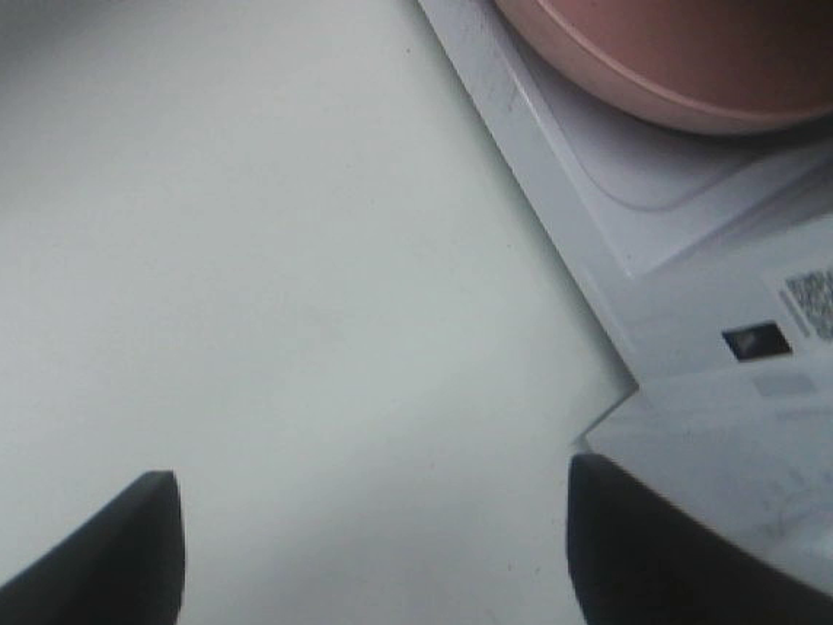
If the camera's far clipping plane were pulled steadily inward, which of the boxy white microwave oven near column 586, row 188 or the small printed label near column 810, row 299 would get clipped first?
The boxy white microwave oven.
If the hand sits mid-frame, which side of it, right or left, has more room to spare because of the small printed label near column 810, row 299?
Left.
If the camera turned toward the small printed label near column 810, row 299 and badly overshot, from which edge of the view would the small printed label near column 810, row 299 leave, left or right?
Left.
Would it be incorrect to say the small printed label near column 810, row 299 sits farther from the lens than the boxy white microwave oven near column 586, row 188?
Yes.
